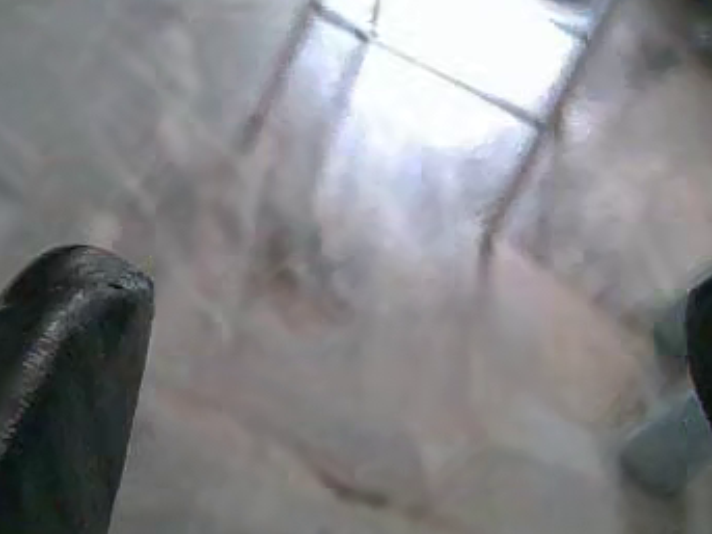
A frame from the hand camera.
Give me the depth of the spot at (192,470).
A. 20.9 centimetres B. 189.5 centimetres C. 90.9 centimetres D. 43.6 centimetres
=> C
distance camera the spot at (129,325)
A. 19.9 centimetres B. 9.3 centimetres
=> B
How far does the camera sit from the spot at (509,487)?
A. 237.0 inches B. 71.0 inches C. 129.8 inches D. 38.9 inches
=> D
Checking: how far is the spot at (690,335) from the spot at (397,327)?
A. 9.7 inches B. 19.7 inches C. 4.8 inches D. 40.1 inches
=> D
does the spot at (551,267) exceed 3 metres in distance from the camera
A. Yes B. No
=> B
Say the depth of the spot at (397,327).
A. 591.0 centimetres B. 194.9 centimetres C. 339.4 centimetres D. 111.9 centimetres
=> D
